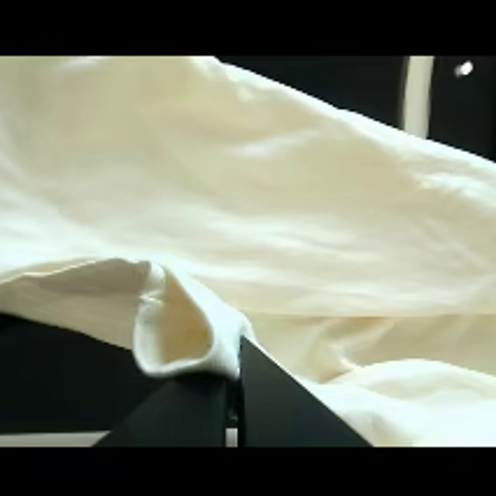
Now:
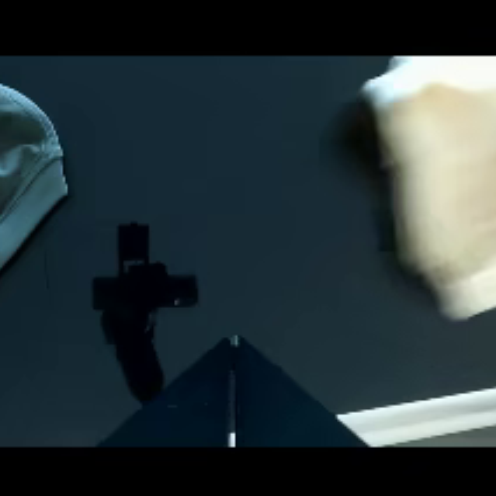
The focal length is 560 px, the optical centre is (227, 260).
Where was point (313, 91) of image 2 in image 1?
out of view
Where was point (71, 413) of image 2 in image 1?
out of view
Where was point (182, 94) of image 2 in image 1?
out of view
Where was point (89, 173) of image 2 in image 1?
out of view
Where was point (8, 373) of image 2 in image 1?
out of view
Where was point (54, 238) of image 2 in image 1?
out of view
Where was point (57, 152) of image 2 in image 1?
out of view
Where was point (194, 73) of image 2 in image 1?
out of view
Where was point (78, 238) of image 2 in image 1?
out of view
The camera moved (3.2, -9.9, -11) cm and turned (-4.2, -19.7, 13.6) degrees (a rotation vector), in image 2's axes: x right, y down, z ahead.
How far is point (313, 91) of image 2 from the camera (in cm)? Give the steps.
Same point in image 1: out of view, so can't triangulate
Depth ≈ 42.7 cm
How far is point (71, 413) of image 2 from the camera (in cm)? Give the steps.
Same point in image 1: out of view, so can't triangulate
Depth ≈ 41.4 cm
